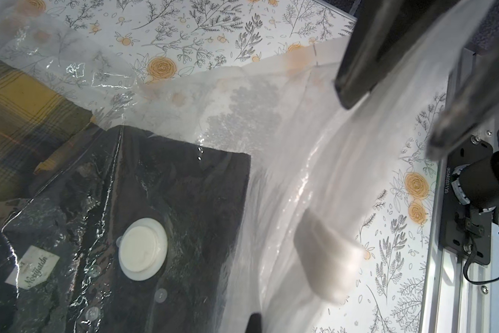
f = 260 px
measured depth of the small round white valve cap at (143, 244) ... 23.7 cm.
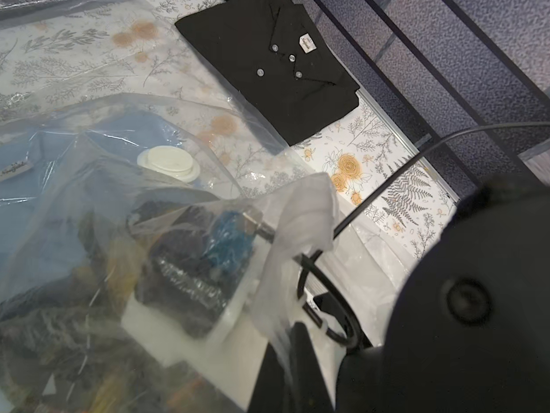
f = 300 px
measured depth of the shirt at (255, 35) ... 54.1 cm.
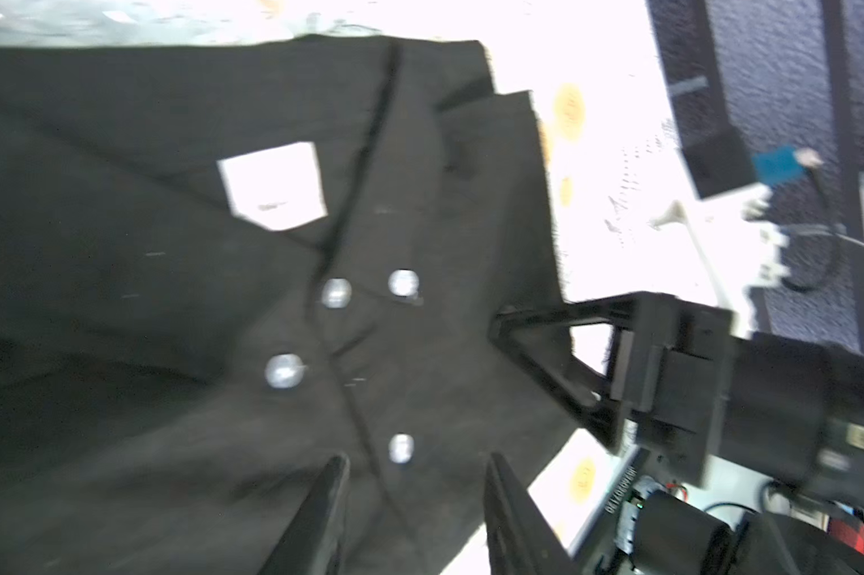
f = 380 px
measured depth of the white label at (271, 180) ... 14.7 cm.
